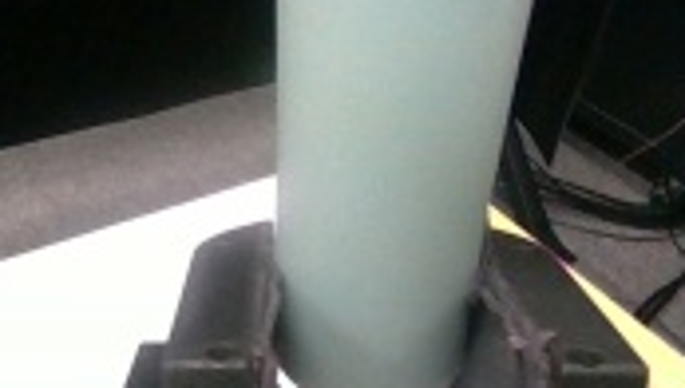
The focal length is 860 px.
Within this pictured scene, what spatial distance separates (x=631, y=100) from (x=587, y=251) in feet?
0.954

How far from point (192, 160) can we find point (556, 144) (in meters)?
0.681

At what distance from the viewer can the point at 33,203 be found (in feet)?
4.369

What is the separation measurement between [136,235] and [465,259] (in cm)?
45.1

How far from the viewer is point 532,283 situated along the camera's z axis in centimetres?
9.1

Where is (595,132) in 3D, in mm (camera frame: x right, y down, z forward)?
(495, -117, 1749)

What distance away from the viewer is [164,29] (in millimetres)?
1432

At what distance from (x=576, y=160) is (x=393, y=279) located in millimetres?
1772

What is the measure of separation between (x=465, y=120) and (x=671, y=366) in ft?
1.555

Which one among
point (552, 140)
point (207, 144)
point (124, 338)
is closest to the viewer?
point (124, 338)

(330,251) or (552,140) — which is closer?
(330,251)

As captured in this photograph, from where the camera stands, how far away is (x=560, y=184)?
1.676m

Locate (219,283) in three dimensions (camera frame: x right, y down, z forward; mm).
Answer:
(-13, 9, 89)

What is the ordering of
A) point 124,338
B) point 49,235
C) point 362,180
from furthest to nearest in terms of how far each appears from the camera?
1. point 49,235
2. point 124,338
3. point 362,180

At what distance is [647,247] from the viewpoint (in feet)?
5.332

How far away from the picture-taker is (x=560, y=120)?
1616 mm

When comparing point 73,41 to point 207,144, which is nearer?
point 73,41

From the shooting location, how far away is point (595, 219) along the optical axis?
5.484 ft

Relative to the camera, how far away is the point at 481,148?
0.085 meters

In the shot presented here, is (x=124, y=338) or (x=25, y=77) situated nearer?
(x=124, y=338)

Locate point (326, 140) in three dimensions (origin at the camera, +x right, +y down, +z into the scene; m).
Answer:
(-0.002, -0.005, 0.082)

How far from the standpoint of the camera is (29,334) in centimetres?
44.5

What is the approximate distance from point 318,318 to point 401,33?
0.104 ft
